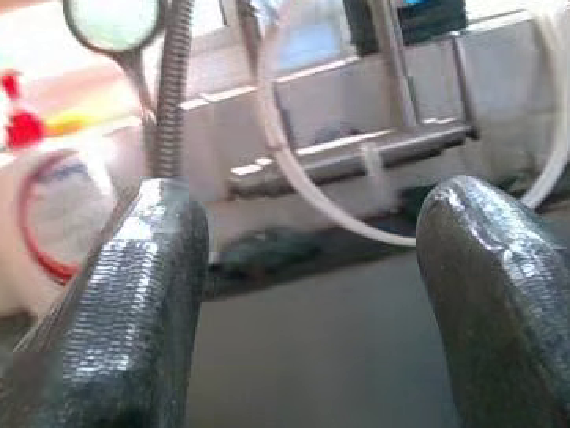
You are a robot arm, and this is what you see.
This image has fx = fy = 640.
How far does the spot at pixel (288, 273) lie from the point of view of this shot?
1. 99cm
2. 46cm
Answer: 2
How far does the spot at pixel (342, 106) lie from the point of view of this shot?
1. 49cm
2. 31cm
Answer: 1
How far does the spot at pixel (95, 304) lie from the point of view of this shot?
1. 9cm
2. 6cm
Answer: 2
